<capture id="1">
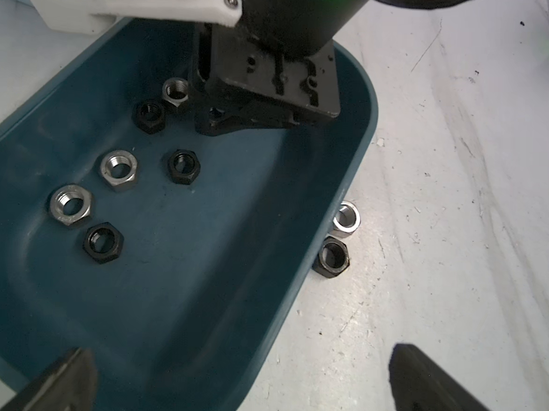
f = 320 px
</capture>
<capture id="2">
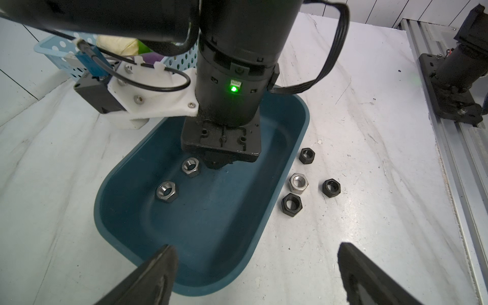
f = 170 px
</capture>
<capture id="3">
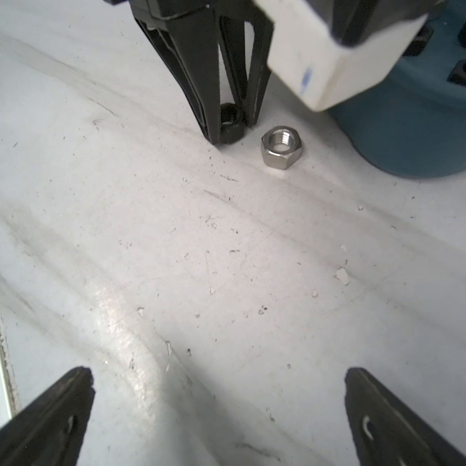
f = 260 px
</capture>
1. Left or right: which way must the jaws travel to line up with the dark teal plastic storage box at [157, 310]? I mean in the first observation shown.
Left
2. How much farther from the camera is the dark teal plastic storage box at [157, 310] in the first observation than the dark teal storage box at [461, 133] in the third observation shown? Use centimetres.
7.1 cm
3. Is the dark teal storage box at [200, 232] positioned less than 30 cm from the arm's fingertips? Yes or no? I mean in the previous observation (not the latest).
Yes
